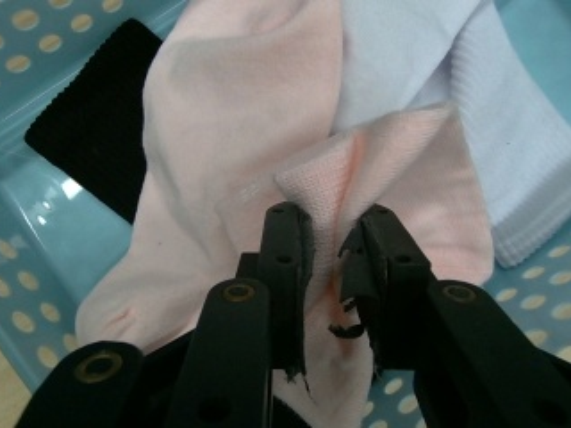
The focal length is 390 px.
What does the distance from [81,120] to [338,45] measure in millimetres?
113

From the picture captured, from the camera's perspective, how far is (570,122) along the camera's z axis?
0.19 m

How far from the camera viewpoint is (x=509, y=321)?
63 millimetres

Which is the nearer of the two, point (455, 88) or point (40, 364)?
point (40, 364)

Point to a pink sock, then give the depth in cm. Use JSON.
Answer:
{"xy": [229, 115], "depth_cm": 15.0}

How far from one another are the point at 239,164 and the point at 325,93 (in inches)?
1.65

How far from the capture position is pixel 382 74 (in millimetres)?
152

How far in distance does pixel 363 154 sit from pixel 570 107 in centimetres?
14.3

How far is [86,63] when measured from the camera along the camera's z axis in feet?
0.56

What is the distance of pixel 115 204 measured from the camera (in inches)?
6.71

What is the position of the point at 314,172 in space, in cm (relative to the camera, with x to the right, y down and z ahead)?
(0.8, -1.2, 10.8)

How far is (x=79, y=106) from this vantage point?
168mm

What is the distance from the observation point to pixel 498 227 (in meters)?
0.17

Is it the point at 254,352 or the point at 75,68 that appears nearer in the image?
the point at 254,352

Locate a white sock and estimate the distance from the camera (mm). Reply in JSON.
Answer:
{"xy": [521, 161], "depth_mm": 173}

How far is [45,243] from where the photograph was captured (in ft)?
0.56

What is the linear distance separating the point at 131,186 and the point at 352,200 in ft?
0.34

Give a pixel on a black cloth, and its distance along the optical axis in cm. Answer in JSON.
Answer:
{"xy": [95, 134], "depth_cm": 16.9}

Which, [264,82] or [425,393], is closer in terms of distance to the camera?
[425,393]

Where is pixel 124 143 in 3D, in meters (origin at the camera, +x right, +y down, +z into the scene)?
(-0.070, -0.031, 0.170)
